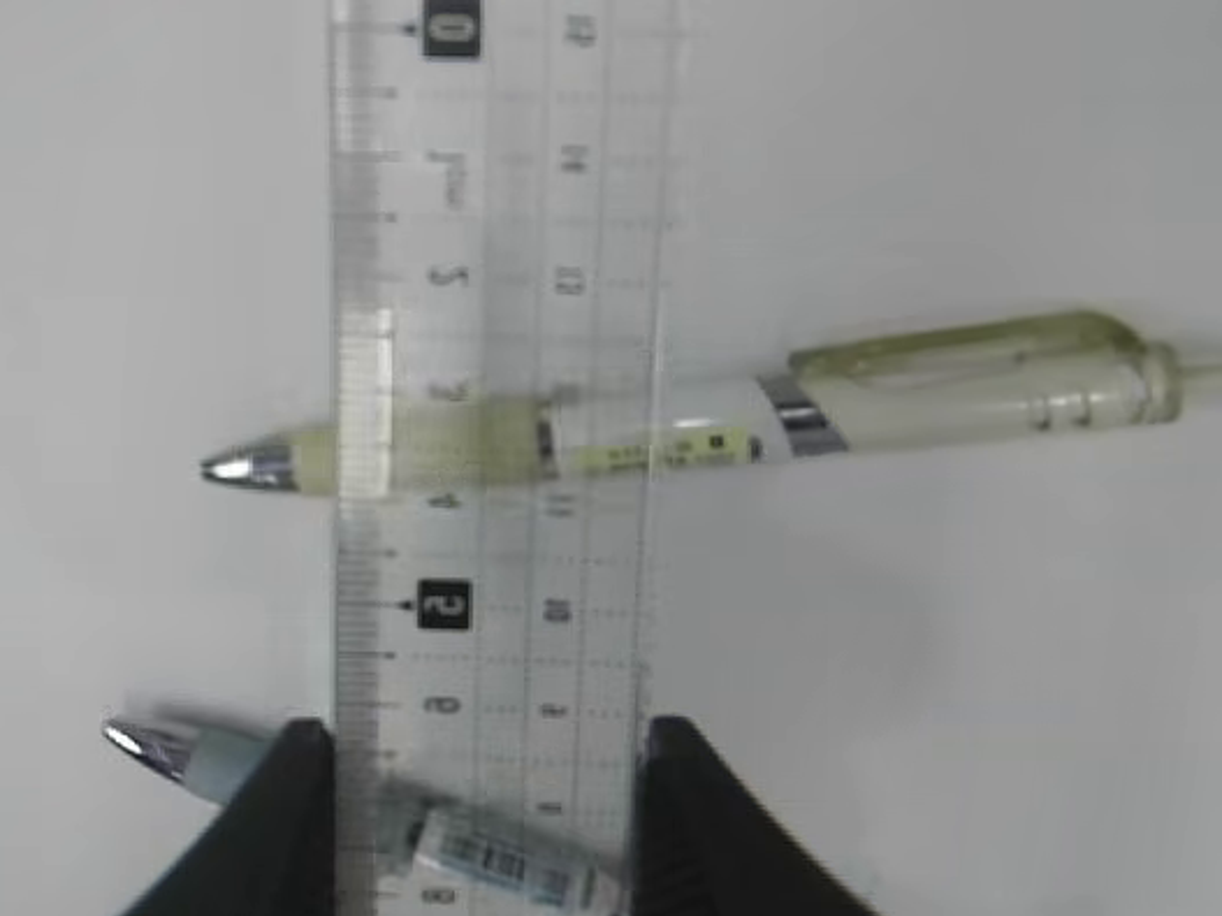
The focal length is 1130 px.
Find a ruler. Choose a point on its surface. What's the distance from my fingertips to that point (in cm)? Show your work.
Where the fingertips would meet: pixel (481, 752), depth ≈ 12.1 cm
Ruler: pixel (499, 126), depth ≈ 9.8 cm
Ahead = object depth - fingertip depth = 9.8 - 12.1 = -2.3 cm
Right of the fingertips ≈ 0.2 cm
Down from the fingertips ≈ -5.9 cm
Total distance = sqrt(ahead^2 + right^2 + down^2) = sqrt((-2.3)^2 + 0.2^2 + (-5.9)^2) = 6.3 cm
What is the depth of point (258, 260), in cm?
17.3
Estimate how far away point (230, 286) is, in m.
0.175
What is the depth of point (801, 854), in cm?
8.9
